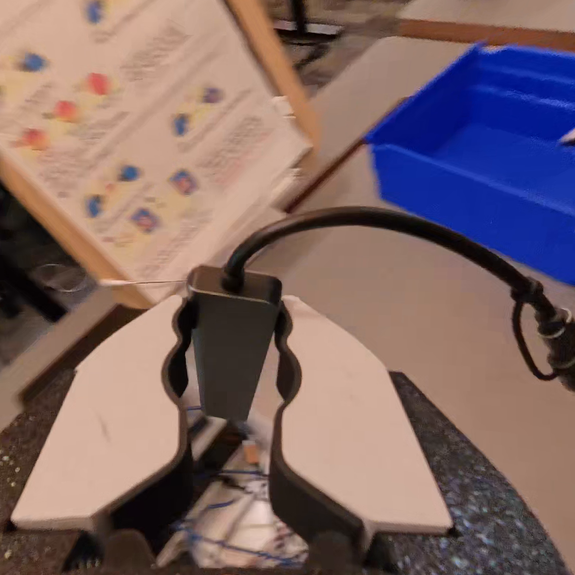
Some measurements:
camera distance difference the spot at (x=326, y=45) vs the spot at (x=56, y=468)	238 centimeters
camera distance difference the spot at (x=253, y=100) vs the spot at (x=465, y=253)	38 centimeters
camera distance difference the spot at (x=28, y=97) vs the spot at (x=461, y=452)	29 centimeters
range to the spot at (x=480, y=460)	7 centimeters
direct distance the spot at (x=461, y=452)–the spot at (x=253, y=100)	49 centimeters
